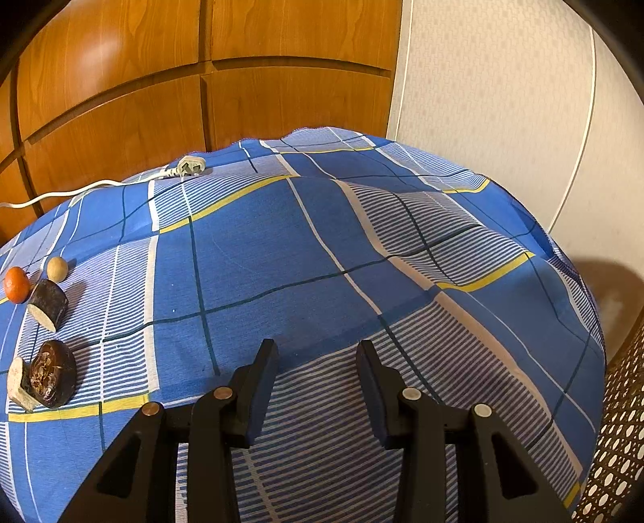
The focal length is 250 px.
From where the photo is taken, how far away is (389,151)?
360 millimetres

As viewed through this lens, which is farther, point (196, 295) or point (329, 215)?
point (329, 215)

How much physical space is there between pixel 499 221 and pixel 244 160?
356 mm

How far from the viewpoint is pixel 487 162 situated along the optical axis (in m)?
0.313

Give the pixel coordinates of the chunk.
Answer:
(48,304)

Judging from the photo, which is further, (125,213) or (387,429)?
(125,213)

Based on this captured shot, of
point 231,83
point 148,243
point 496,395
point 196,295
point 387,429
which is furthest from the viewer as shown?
point 231,83

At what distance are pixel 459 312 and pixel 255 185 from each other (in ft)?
0.607

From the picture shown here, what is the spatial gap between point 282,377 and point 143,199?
0.748 ft

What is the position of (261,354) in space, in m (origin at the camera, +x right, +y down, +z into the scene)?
(-0.024, 0.032, 0.102)

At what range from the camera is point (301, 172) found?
28.3 centimetres

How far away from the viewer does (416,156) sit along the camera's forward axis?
357 mm

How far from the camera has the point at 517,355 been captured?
9.7 centimetres

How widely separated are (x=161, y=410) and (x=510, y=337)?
0.172 m

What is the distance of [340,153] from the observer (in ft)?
1.127

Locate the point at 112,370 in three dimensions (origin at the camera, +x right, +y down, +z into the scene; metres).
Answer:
(-0.117, 0.052, 0.098)

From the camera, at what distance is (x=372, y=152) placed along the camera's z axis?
359 millimetres

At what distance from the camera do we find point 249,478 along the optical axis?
0.245 ft
